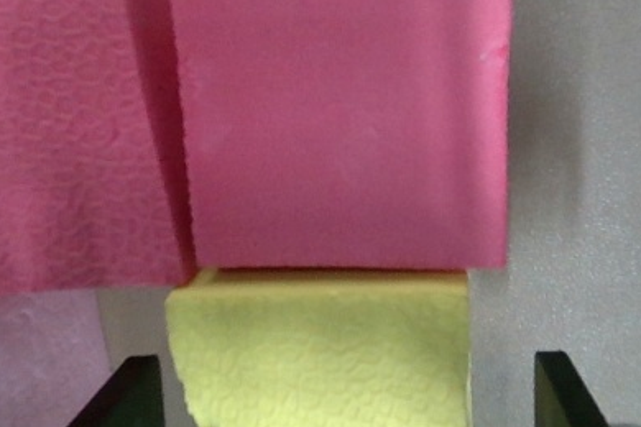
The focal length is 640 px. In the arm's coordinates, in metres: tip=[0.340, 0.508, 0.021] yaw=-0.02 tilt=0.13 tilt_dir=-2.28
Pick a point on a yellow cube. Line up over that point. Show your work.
Yellow cube: at (331, 401)
Spot straight below the gripper: (349, 362)
Gap right in the picture: about 0.002 m
Gap up in the picture: about 0.016 m (as if seen from straight overhead; perspective puts the point's pixel below the landing spot)
Picture right, in the arm's axes = (cos(yaw), sin(yaw)) = (cos(-0.02), sin(-0.02)) = (1.000, -0.020)
Picture up, in the arm's axes = (-sin(yaw), cos(yaw)) = (0.020, 1.000)
Move = gap right * picture right + gap up * picture up = 0.002 * (1.000, -0.020) + 0.016 * (0.020, 1.000) = (0.002, 0.016) m
Goal = tip + move = (0.340, 0.508) + (0.002, 0.016) = (0.342, 0.524) m
Distance to move = sqrt(0.002^2 + 0.016^2) = 0.016 m
Lined up before moving (within 0.02 m)? 0.016 < 0.02, so yes
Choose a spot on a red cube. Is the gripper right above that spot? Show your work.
Red cube: at (337, 119)
Spot straight below the gripper: (349, 362)
Gap right in the picture: about 0.005 m
Gap up in the picture: about 0.071 m
Picture right, in the arm's axes = (cos(yaw), sin(yaw)) = (cos(-0.02), sin(-0.02)) = (1.000, -0.020)
Picture up, in the arm's axes = (-sin(yaw), cos(yaw)) = (0.020, 1.000)
Move = gap right * picture right + gap up * picture up = 0.005 * (1.000, -0.020) + 0.071 * (0.020, 1.000) = (0.006, 0.071) m
Goal = tip + move = (0.340, 0.508) + (0.006, 0.071) = (0.346, 0.579) m
Distance to move = sqrt(0.006^2 + 0.071^2) = 0.071 m
Lined up (within 0.02 m)? 0.071 >= 0.02, so no
